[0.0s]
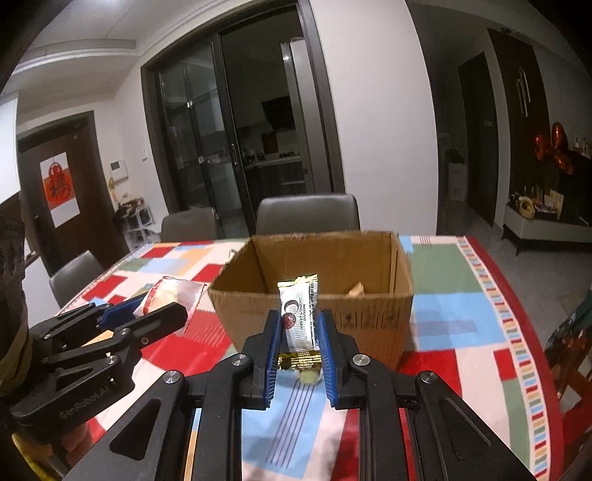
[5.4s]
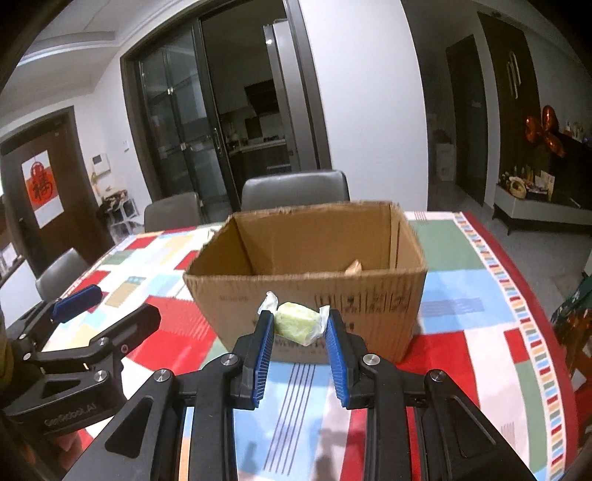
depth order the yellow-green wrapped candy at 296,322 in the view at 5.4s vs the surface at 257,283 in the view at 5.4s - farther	the surface at 257,283 in the view at 5.4s
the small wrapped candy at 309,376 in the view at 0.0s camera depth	0.28 meters
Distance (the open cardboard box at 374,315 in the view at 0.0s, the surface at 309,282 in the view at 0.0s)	0.11 meters
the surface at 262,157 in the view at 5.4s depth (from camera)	3.24 meters
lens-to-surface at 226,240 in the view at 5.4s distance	0.29 meters
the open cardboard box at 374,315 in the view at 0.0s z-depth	0.21 meters
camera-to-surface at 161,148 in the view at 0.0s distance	1.59 meters
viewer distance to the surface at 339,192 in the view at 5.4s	0.66 meters
